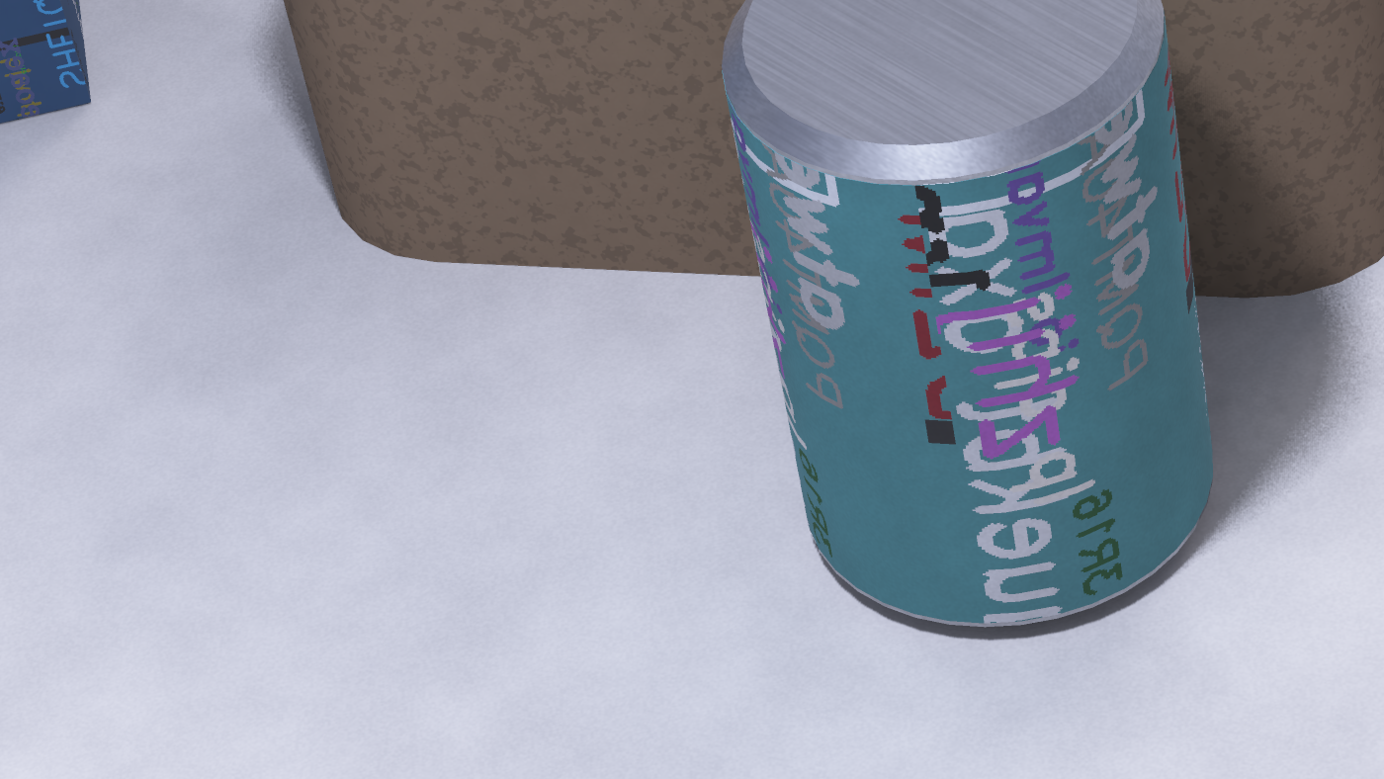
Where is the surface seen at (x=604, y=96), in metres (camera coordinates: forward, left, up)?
(0.878, 0.017, 0.055)

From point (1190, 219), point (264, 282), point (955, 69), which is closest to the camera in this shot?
point (955, 69)

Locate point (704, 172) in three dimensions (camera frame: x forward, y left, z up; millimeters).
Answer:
(885, -2, 41)

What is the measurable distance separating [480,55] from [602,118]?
26 millimetres

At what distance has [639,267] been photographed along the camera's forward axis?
2.975ft

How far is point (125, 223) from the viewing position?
3.096ft

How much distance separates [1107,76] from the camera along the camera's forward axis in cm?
75.4

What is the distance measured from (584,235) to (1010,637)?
0.137 m

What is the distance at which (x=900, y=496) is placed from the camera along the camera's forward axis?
2.620 feet

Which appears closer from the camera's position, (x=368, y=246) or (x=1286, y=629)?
(x=1286, y=629)

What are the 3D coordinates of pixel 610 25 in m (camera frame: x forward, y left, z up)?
(0.866, 0.015, 0.068)

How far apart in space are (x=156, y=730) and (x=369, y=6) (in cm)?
14.5

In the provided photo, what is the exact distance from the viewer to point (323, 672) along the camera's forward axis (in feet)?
2.748

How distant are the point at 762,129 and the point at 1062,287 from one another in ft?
0.183

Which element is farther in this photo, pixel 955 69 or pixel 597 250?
pixel 597 250

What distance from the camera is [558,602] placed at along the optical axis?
842 millimetres

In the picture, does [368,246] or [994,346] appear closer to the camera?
[994,346]

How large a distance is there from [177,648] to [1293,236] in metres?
0.219

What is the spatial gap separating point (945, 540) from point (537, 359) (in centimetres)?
12.1

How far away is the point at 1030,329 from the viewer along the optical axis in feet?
2.524

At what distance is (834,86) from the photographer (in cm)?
76.2

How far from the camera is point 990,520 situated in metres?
0.797

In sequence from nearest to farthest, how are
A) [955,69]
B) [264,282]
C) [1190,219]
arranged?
[955,69], [1190,219], [264,282]
